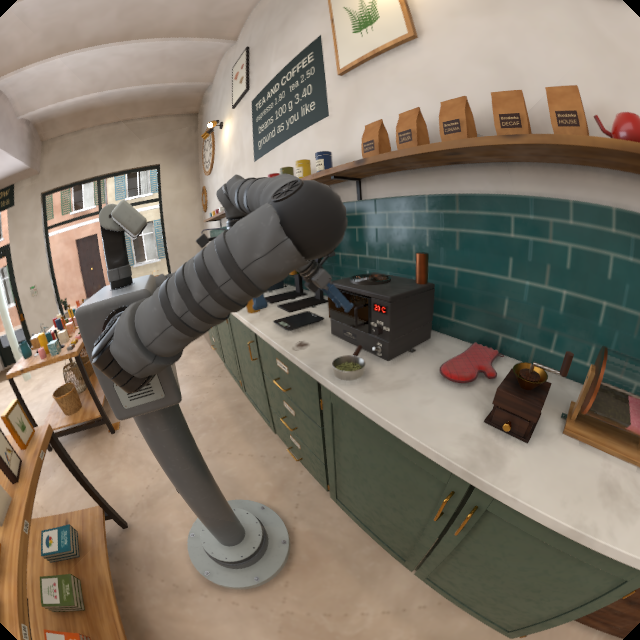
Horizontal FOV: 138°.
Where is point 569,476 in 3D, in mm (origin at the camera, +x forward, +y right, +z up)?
(326, 556, -349)

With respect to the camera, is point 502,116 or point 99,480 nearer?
point 502,116

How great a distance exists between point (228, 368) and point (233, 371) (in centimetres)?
17.5

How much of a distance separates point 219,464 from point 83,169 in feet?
17.46

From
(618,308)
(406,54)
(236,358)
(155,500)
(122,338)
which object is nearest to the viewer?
(122,338)

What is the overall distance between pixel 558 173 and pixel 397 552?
60.37 inches

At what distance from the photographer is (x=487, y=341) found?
912mm

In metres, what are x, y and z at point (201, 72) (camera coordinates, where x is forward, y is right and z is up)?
(2.493, -1.808, 3.777)

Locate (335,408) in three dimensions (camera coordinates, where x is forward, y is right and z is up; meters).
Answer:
(0.880, 0.053, -0.305)

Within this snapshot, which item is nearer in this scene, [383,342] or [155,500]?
[383,342]

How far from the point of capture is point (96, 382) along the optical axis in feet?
6.61

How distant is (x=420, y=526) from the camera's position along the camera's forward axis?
2.065 ft

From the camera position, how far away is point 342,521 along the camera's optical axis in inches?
43.49

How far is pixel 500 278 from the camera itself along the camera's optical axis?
80.8cm

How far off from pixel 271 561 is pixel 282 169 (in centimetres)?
221.6

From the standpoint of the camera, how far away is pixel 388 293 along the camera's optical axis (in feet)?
2.86

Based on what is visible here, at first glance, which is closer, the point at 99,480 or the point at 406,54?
the point at 406,54

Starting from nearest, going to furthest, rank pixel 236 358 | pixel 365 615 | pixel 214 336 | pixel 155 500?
1. pixel 365 615
2. pixel 155 500
3. pixel 236 358
4. pixel 214 336

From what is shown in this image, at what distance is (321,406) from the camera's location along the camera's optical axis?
936 millimetres

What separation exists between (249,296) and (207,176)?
4574 millimetres

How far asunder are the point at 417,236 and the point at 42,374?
16.923 ft

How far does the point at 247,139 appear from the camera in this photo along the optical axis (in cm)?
220.9

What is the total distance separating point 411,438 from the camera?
1.876 ft
